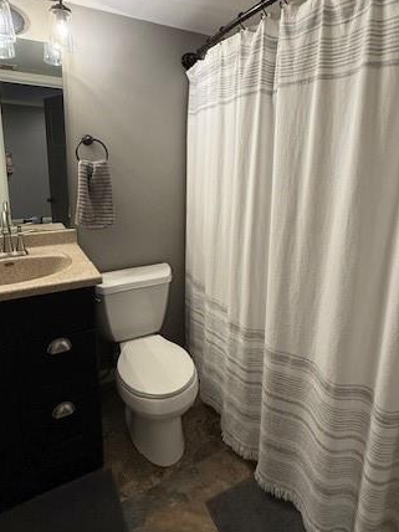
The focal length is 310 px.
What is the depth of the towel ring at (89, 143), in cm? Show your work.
Edge pixels: (75, 150), (108, 150)
True size ~ 17.9 cm
Size in the image = 108 - 75 = 33 px
Depth = focal length * true size / size in the image = 310 * 17.9 / 33 = 168.2 cm
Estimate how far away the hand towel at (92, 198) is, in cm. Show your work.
Edge pixels: (95, 160), (95, 228)
True size ~ 36.5 cm
Size in the image = 228 - 160 = 68 px
Depth = focal length * true size / size in the image = 310 * 36.5 / 68 = 166.4 cm
